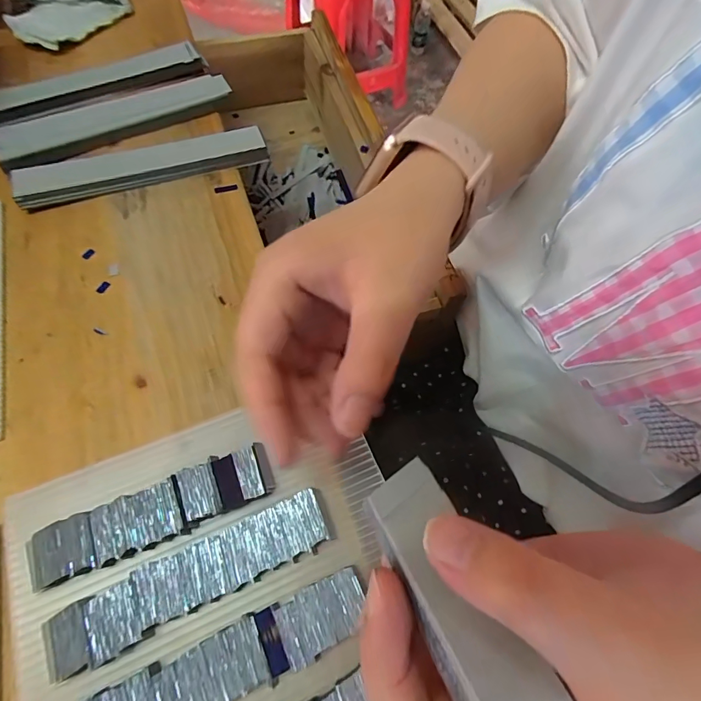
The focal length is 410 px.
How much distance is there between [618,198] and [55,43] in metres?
0.409

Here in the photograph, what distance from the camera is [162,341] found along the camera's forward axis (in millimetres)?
224

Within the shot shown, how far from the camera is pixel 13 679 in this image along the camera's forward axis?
6.27 inches

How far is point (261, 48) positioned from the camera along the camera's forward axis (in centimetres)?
50.6

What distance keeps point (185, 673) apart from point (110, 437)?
105 mm

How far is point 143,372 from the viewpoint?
0.706 ft

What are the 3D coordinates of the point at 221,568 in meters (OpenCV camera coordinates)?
(-0.053, 0.089, 0.170)

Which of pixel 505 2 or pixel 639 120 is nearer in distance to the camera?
pixel 639 120

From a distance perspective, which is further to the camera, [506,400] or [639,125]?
[506,400]

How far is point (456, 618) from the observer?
10.2 cm

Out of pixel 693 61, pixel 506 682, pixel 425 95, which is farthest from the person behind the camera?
pixel 425 95

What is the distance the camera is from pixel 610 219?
18.3cm

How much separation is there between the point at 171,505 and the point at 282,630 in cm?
6.9

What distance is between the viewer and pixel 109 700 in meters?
0.150

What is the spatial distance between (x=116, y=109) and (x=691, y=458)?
0.393 meters

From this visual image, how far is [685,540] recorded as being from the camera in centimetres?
22.6

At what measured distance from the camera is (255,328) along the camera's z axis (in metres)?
0.152

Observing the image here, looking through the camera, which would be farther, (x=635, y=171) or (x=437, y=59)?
(x=437, y=59)

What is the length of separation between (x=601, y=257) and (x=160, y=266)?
0.233m

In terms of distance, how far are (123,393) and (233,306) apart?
0.072 m

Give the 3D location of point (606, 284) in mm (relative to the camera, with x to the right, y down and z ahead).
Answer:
(117, -30, 189)

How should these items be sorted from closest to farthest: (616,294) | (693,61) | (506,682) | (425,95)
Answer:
1. (506,682)
2. (693,61)
3. (616,294)
4. (425,95)

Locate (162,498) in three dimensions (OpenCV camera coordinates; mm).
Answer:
(-82, 65, 181)
